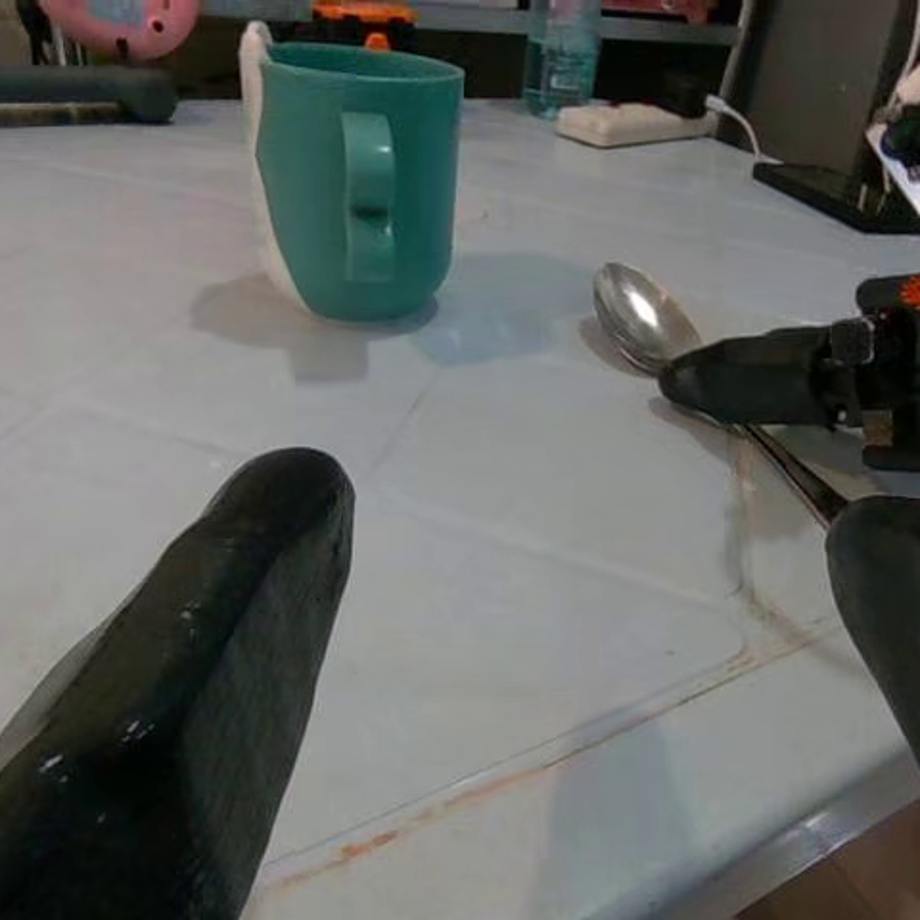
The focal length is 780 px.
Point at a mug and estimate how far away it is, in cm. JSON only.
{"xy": [355, 179], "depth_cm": 26.1}
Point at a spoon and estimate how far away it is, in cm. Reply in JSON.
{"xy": [641, 311], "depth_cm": 32.0}
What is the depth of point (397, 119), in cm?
26.3
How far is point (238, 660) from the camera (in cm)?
6.4
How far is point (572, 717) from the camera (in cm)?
17.1
